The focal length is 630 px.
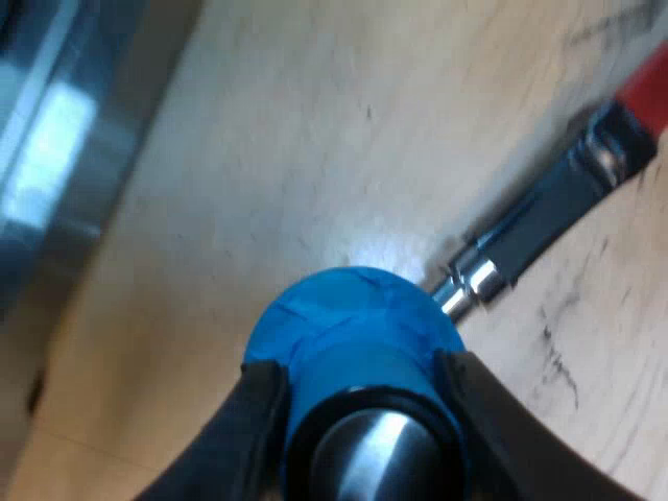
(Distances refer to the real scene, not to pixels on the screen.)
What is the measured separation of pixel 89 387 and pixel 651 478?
21.0 cm

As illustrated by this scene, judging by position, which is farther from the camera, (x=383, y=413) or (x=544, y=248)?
(x=544, y=248)

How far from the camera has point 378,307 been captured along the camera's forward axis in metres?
0.132

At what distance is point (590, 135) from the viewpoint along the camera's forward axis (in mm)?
215

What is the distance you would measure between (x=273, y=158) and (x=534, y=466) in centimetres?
17.3

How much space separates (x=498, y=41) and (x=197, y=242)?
0.136 metres

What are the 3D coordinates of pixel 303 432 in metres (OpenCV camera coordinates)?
(-0.005, 0.023, 0.086)

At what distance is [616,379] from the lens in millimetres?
242

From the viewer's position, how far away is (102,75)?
178 millimetres

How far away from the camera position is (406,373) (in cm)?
9.7

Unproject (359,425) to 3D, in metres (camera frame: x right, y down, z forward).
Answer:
(0.002, 0.022, 0.086)

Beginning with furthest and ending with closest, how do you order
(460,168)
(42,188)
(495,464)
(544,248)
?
(460,168)
(544,248)
(42,188)
(495,464)

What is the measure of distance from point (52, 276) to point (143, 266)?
42mm

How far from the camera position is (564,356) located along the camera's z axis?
0.789 ft

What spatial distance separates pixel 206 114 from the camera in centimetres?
23.0

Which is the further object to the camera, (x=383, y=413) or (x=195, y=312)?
(x=195, y=312)

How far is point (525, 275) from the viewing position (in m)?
0.240

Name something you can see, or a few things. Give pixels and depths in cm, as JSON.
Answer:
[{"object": "tamper", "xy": [355, 324], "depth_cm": 12.5}, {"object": "holder", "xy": [543, 219], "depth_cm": 21.6}, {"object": "pale wooden table", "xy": [313, 136], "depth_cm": 23.4}, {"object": "espresso machine", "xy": [47, 157], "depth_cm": 17.4}]
